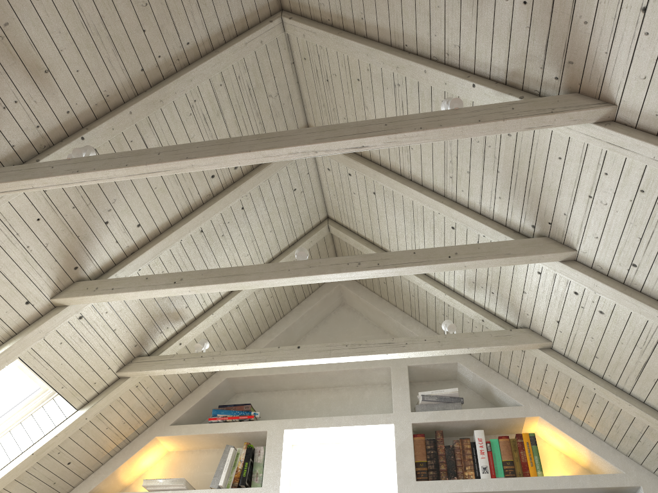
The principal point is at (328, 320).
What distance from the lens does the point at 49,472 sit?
2902 millimetres

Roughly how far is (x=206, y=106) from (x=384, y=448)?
1.98 m

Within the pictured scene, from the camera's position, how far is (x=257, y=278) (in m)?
2.25

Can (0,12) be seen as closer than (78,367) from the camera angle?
Yes

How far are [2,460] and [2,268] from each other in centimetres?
107

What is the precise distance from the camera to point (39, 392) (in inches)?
112

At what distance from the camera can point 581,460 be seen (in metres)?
2.90

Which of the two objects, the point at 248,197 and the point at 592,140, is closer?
the point at 592,140

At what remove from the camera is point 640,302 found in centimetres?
196

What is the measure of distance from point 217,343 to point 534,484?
1.84m

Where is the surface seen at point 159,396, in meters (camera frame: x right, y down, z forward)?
(-0.95, 0.43, 3.17)

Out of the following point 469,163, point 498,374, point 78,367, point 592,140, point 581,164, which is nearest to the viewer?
point 592,140

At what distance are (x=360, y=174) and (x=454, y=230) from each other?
574 millimetres

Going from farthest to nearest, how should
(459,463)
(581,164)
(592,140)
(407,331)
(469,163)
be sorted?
(407,331) > (459,463) > (469,163) > (581,164) > (592,140)

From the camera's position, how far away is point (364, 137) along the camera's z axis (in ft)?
5.58

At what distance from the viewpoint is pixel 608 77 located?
1.56 m

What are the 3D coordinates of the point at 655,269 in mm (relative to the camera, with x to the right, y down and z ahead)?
(1085, -166, 1877)

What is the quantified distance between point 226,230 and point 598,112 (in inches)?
70.4

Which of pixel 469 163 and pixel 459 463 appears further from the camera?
pixel 459 463

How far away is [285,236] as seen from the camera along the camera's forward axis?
125 inches

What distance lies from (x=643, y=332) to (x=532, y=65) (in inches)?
41.8

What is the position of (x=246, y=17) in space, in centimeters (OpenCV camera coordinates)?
(-34, -123, 230)

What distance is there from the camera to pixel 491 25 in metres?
1.72
